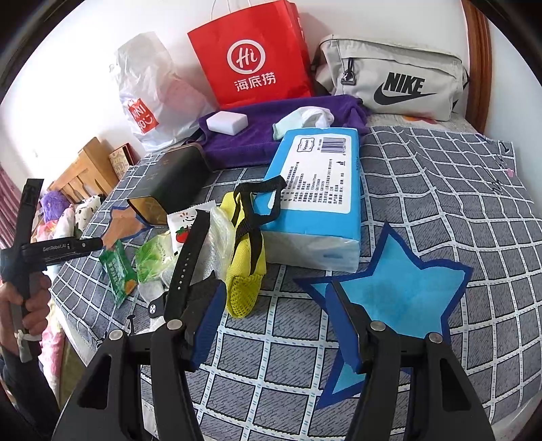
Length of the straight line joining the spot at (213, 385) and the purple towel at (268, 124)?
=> 428mm
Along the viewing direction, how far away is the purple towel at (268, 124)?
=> 385mm
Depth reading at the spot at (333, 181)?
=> 164mm
